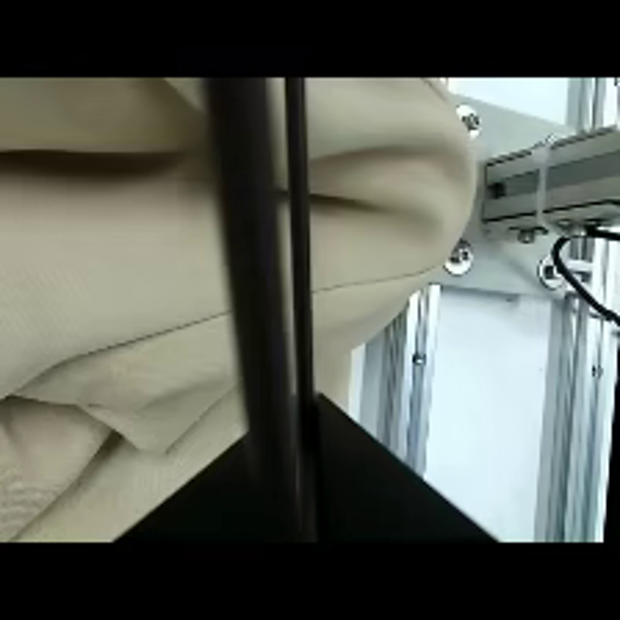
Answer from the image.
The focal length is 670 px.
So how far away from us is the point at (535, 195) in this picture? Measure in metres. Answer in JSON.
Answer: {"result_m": 0.323}
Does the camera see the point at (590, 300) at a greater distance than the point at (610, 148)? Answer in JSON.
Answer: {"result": true}
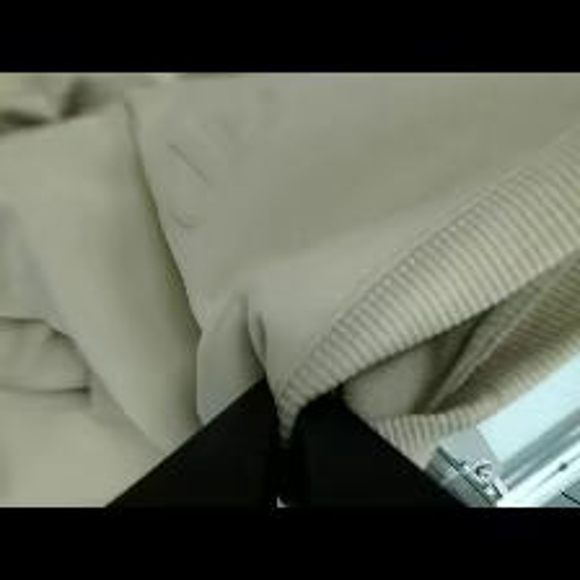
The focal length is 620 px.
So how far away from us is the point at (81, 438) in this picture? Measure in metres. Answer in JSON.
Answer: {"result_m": 0.377}
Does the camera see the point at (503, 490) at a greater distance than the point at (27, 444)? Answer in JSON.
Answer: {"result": true}
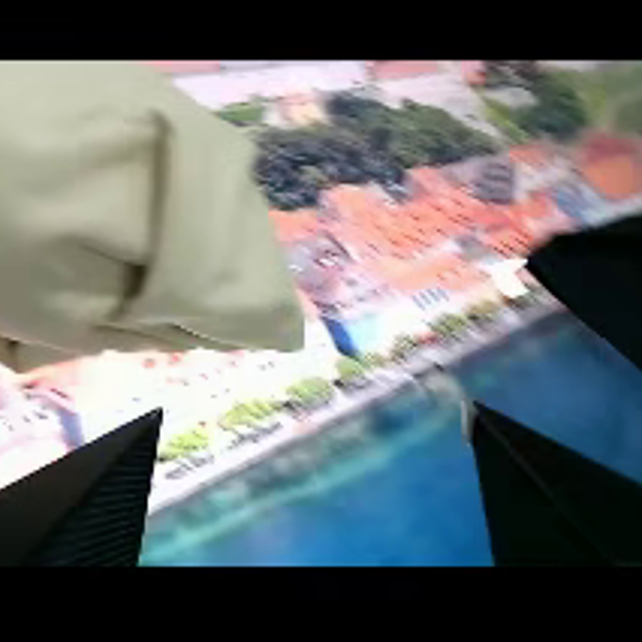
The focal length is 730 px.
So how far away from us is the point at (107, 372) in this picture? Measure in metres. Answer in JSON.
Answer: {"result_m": 0.498}
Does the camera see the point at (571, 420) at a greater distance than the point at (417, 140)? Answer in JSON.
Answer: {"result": false}
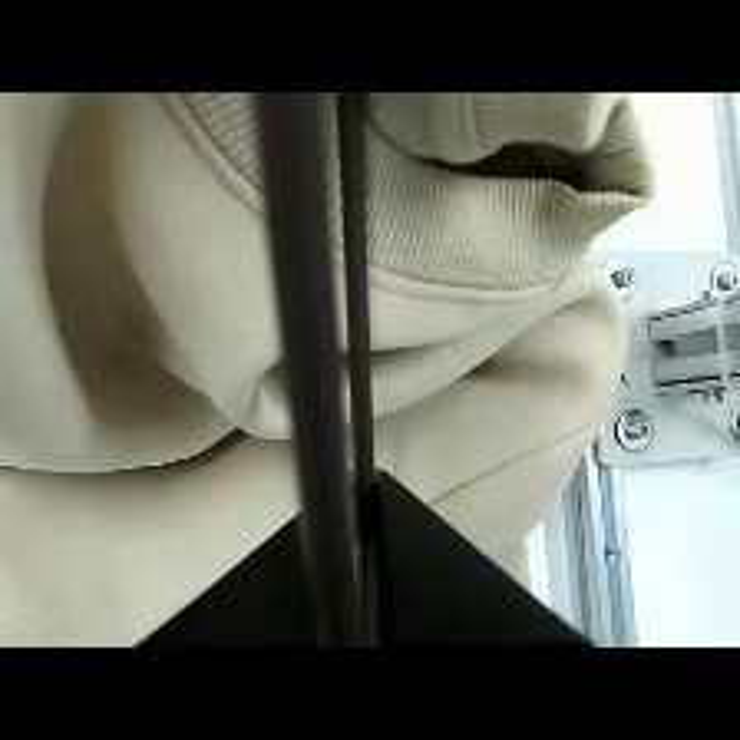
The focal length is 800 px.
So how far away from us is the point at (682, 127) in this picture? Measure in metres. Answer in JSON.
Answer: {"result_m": 0.402}
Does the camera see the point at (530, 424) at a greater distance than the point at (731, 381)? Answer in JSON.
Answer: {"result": false}
